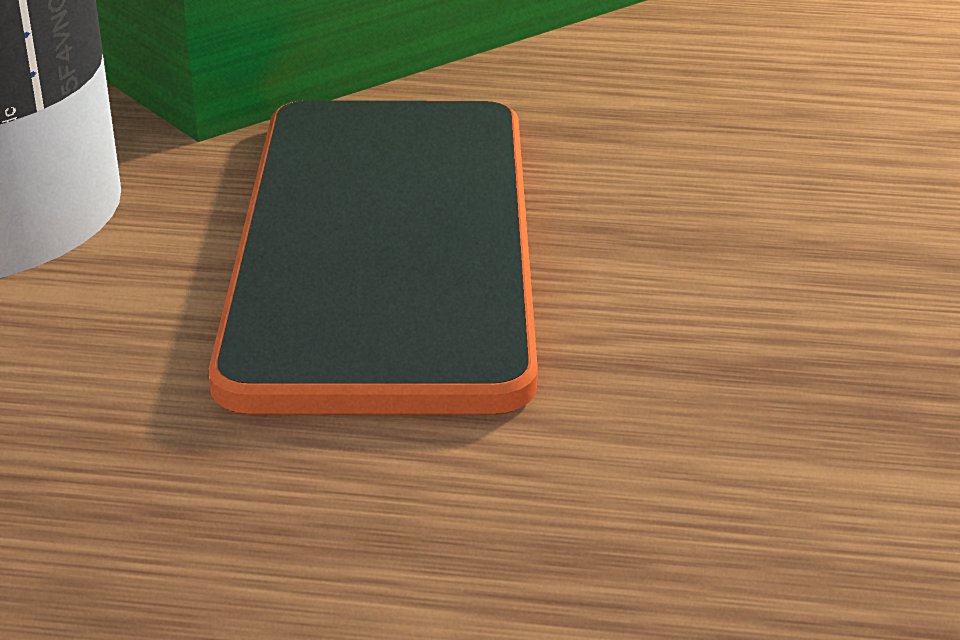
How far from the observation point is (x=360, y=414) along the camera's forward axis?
0.324 metres

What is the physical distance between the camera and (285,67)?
17.58 inches

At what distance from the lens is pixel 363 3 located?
1.494 ft

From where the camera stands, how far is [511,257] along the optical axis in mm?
367

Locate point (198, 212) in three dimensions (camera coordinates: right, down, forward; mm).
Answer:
(-75, -29, 402)

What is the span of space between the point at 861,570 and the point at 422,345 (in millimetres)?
107

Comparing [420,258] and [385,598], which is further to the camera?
[420,258]

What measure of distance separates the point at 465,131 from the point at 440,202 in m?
0.043

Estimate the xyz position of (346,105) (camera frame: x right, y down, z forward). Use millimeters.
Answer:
(-39, -63, 440)

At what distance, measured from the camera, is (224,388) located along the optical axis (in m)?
0.322

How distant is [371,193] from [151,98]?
0.097 meters

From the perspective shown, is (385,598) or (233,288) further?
(233,288)

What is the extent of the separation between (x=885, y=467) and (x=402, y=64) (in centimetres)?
22.7

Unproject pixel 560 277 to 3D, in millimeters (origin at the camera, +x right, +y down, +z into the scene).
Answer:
(20, -11, 375)

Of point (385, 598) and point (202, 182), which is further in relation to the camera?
point (202, 182)

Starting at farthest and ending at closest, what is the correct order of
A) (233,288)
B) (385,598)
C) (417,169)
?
(417,169) → (233,288) → (385,598)

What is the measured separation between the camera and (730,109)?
1.509ft

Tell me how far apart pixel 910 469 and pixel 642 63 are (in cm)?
21.5

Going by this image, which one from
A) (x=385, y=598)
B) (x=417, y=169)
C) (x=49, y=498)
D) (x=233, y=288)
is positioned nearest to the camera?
(x=385, y=598)

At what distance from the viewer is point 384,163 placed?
0.409 metres

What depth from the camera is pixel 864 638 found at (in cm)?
27.0

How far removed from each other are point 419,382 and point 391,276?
45mm

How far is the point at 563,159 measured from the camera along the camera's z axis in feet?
1.411
